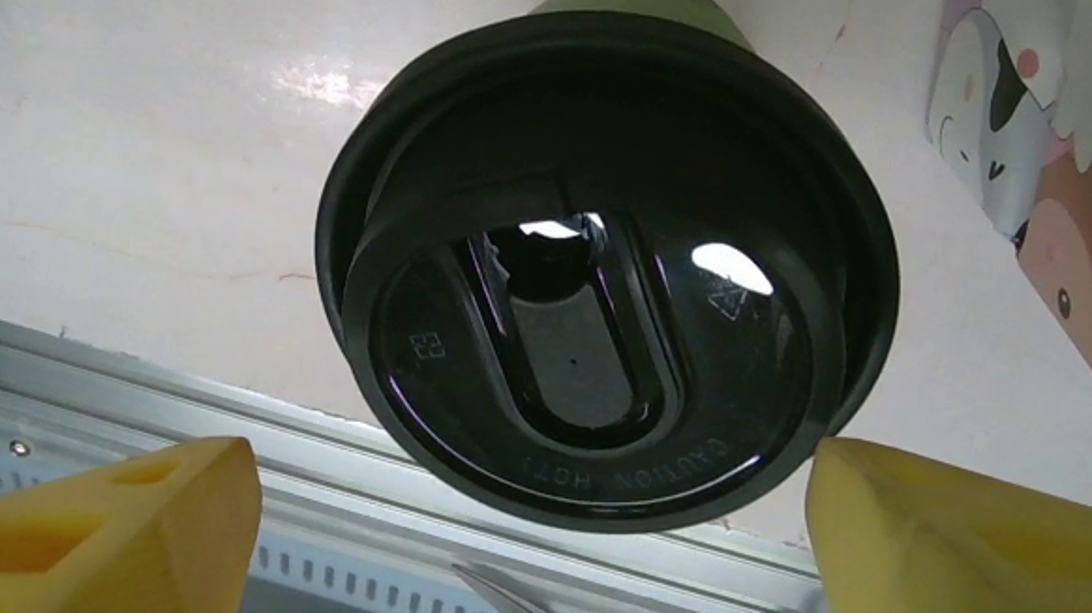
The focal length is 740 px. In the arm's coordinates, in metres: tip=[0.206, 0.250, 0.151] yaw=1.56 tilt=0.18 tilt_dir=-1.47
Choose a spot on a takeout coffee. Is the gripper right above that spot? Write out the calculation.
Takeout coffee: at (606, 270)
Spot straight below the gripper: (551, 399)
Gap right in the picture: about 0.007 m
Gap up in the picture: about 0.023 m
Picture right, in the arm's axes = (cos(yaw), sin(yaw)) = (cos(1.56), sin(1.56)) = (0.011, 1.000)
Picture up, in the arm's axes = (-sin(yaw), cos(yaw)) = (-1.000, 0.011)
Move = gap right * picture right + gap up * picture up = 0.007 * (0.011, 1.000) + 0.023 * (-1.000, 0.011) = (-0.023, 0.007) m
Goal = tip + move = (0.206, 0.250) + (-0.023, 0.007) = (0.183, 0.257) m
Distance to move = sqrt((-0.023)^2 + 0.007^2) = 0.024 m
Lined up (within 0.02 m)? 0.024 >= 0.02, so no
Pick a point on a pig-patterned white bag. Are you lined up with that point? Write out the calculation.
Pig-patterned white bag: at (1049, 42)
Spot straight below the gripper: (551, 399)
Gap right in the picture: about 0.079 m
Gap up in the picture: about 0.040 m
Picture right, in the arm's axes = (cos(yaw), sin(yaw)) = (cos(1.56), sin(1.56)) = (0.011, 1.000)
Picture up, in the arm's axes = (-sin(yaw), cos(yaw)) = (-1.000, 0.011)
Move = gap right * picture right + gap up * picture up = 0.079 * (0.011, 1.000) + 0.040 * (-1.000, 0.011) = (-0.039, 0.079) m
Goal = tip + move = (0.206, 0.250) + (-0.039, 0.079) = (0.167, 0.329) m
Distance to move = sqrt((-0.039)^2 + 0.079^2) = 0.088 m
Lined up (within 0.02 m)? 0.088 >= 0.02, so no
